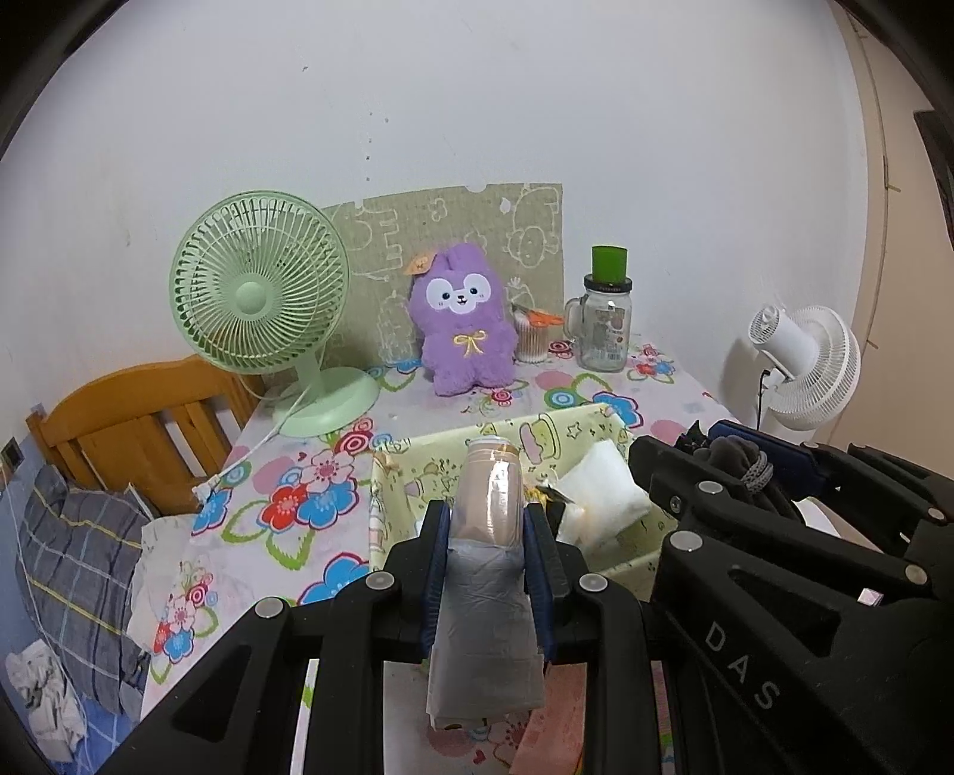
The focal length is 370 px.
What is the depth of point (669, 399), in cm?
46.9
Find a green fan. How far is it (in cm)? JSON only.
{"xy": [260, 287], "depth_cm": 30.8}
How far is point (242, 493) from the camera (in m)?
0.375
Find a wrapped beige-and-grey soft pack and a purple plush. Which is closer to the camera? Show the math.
Wrapped beige-and-grey soft pack: pixel (486, 567), depth ≈ 10.0 cm
Purple plush: pixel (462, 322), depth ≈ 48.7 cm
Depths: 10.0 < 48.7
Closer to the camera: wrapped beige-and-grey soft pack
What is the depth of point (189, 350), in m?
0.517
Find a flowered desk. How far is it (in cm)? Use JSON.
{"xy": [299, 495], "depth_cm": 37.1}
